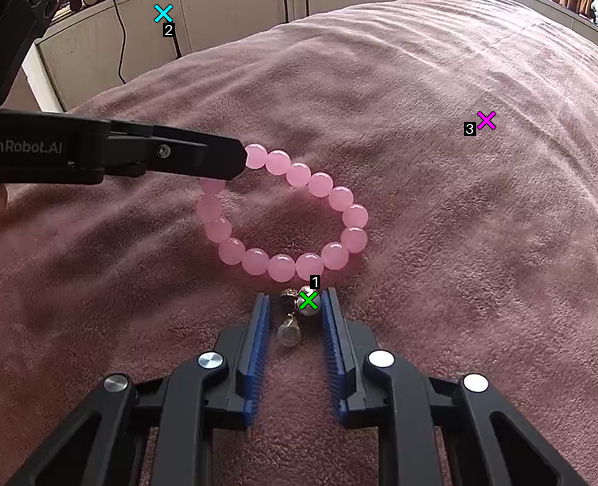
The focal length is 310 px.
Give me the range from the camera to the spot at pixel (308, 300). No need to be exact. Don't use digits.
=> Twelve centimetres
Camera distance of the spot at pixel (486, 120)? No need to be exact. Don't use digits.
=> Seventeen centimetres
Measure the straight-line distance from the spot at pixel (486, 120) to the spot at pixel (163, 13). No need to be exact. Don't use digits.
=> Seventy-three centimetres
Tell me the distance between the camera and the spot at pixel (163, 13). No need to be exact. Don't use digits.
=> Fifty-three centimetres
